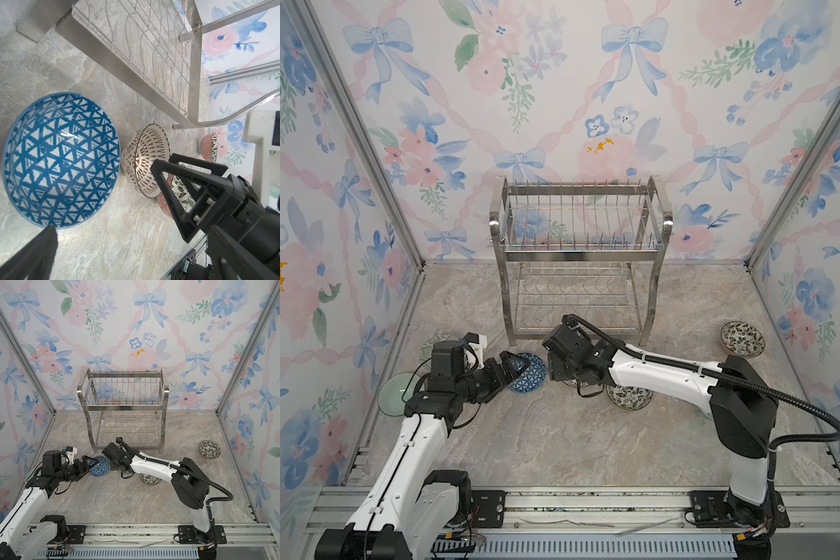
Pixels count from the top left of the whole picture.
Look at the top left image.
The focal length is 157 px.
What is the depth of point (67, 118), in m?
0.18
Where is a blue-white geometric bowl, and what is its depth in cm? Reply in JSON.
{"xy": [61, 160], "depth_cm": 18.8}
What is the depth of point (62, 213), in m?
0.15
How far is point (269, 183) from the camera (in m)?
0.16
